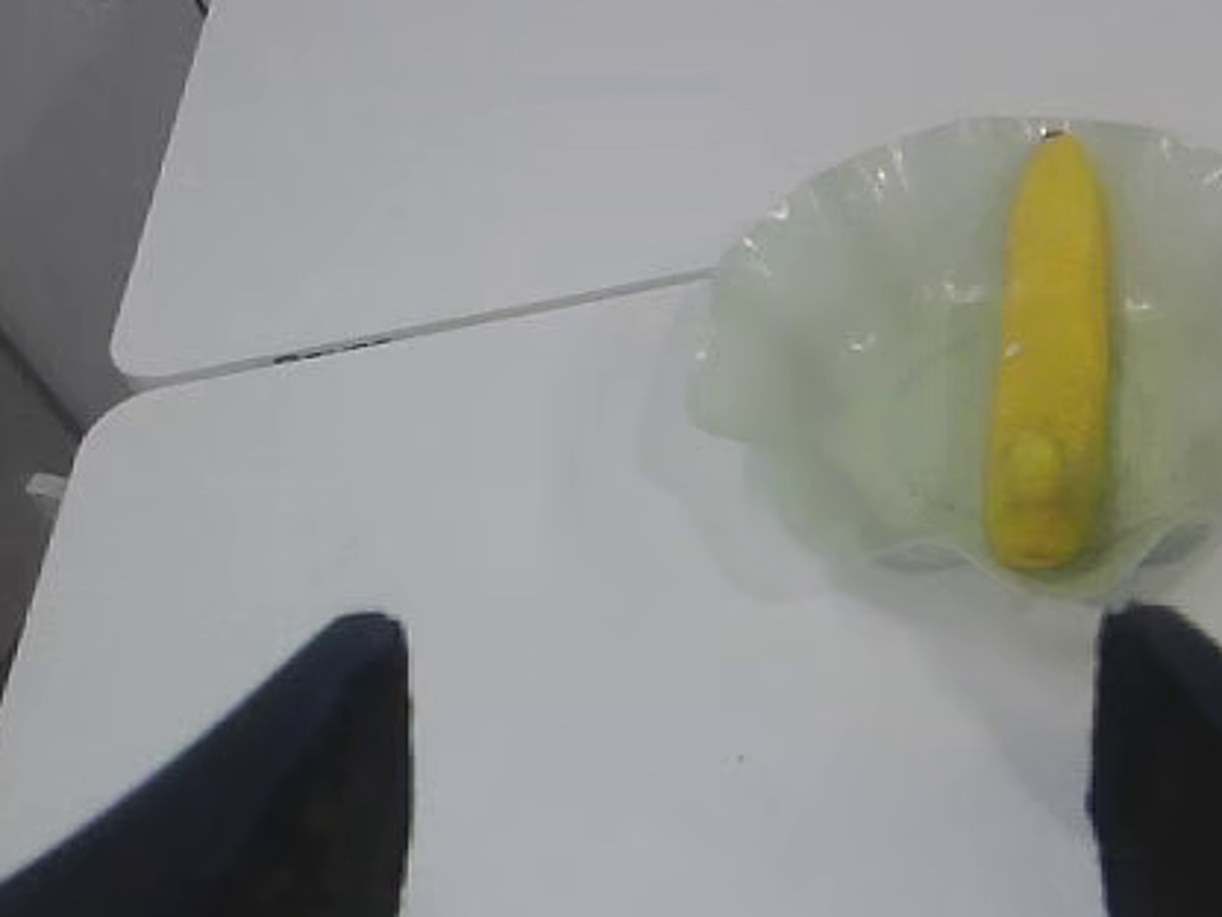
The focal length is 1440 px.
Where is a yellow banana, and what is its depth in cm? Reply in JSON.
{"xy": [1050, 465], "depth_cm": 39.2}
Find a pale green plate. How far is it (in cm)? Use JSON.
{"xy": [853, 333], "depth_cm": 54.4}
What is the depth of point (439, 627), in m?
0.501
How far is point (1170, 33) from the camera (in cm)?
65.9
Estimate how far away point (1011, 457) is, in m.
0.403
